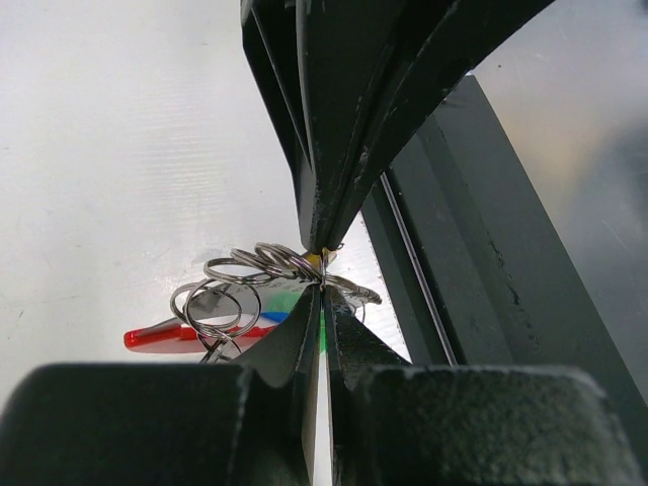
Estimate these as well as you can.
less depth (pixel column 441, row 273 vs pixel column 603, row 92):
pixel column 441, row 273
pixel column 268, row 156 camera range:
30.6 centimetres
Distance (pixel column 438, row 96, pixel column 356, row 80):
2.3 centimetres
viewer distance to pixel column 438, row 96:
9.8 centimetres
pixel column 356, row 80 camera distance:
9.0 centimetres
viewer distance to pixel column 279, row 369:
7.5 centimetres
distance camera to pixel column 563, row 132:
39.2 centimetres
